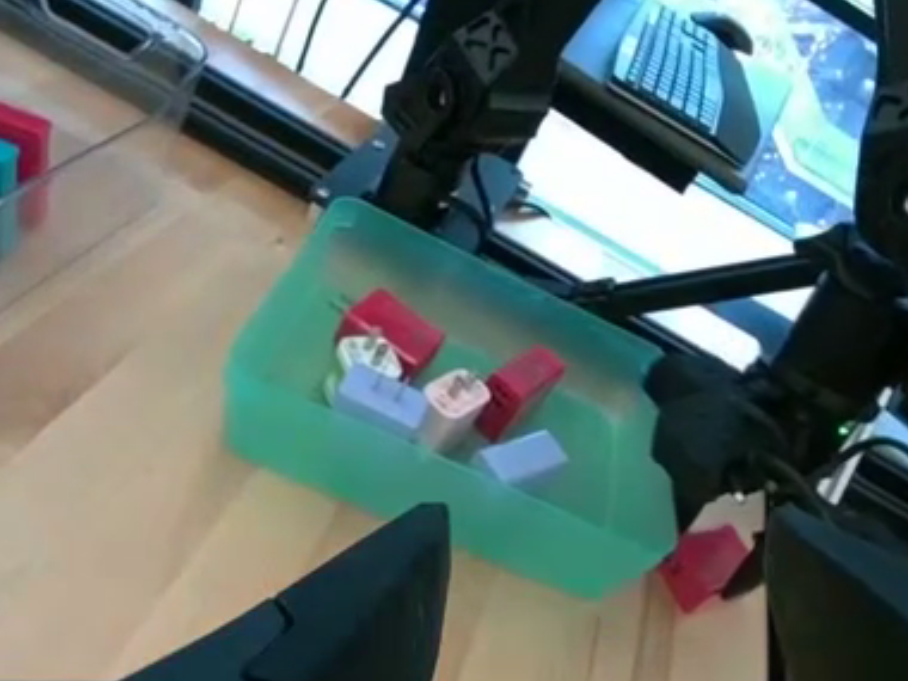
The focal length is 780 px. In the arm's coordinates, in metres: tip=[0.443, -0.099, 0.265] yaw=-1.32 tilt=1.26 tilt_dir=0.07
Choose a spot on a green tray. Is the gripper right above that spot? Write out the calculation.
Green tray: at (581, 531)
Where the gripper would land: below the image
Offset right in the image ~ 0.124 m
Offset up in the image ~ 0.198 m
Image right, in the arm's axes = (cos(yaw), sin(yaw)) = (cos(-1.32), sin(-1.32)) = (0.248, -0.969)
Image up, in the arm's axes = (-sin(yaw), cos(yaw)) = (0.969, 0.248)
Move = offset right * image right + offset up * image up = 0.124 * (0.248, -0.969) + 0.198 * (0.969, 0.248) = (0.223, -0.071) m
Goal = tip + move = (0.443, -0.099) + (0.223, -0.071) = (0.666, -0.170) m
Length of the move = sqrt(0.223**2 + (-0.071)**2) = 0.234 m
Lined up (within 0.02 m)? 0.234 >= 0.02, so no
